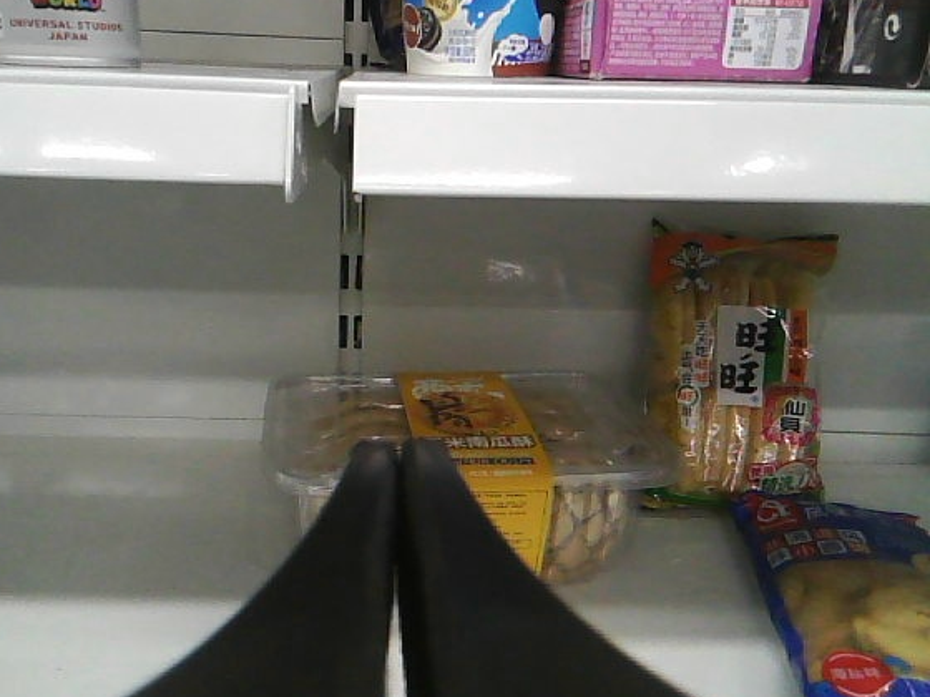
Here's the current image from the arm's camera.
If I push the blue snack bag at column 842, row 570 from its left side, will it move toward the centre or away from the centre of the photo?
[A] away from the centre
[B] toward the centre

[A]

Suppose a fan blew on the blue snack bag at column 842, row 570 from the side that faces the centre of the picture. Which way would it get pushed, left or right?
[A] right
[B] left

[A]

